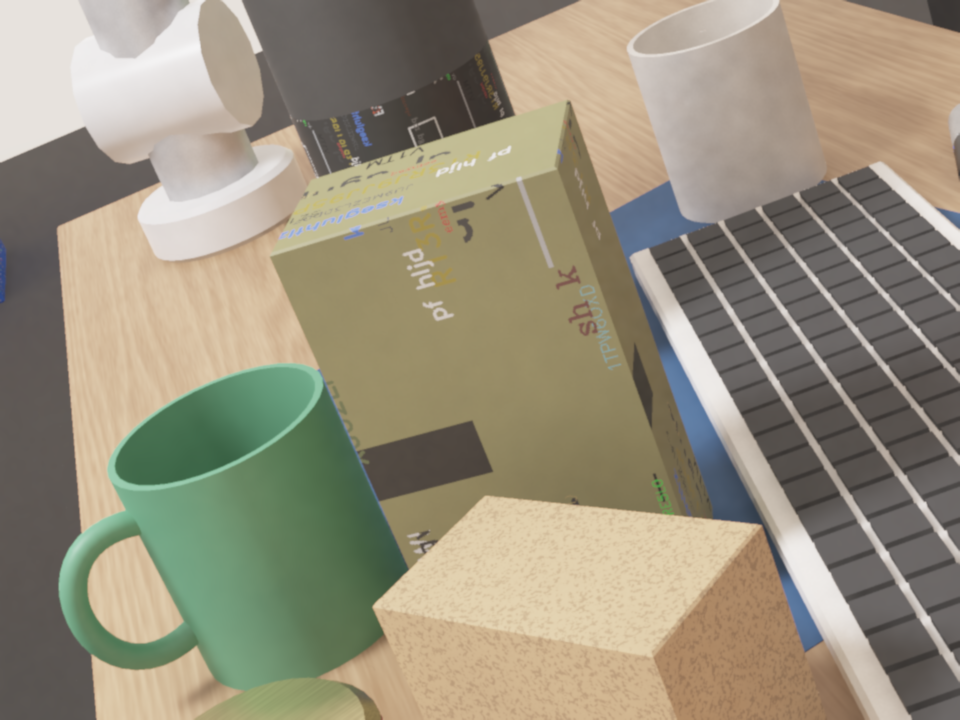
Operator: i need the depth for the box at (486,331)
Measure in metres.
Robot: 0.509
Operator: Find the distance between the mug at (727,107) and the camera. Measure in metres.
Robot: 0.803
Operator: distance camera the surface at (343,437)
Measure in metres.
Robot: 0.601
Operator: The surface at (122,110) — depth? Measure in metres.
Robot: 1.059
